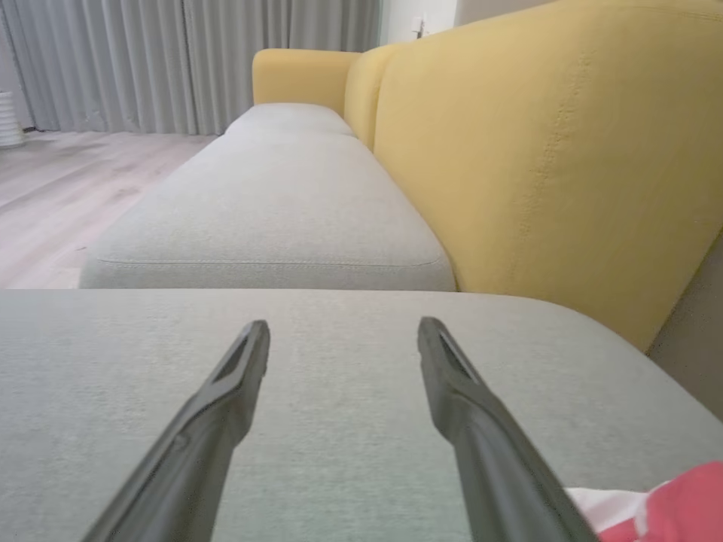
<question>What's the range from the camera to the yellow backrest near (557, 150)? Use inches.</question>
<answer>17.3in, roughly.</answer>
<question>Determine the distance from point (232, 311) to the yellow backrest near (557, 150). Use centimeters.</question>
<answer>39.5cm</answer>
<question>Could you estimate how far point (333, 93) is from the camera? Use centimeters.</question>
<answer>Around 251.8cm.</answer>
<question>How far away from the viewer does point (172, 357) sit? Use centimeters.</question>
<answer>Close to 25.3cm.</answer>
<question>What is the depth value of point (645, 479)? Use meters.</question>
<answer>Approximately 0.210m.</answer>
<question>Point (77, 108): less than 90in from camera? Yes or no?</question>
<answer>No</answer>
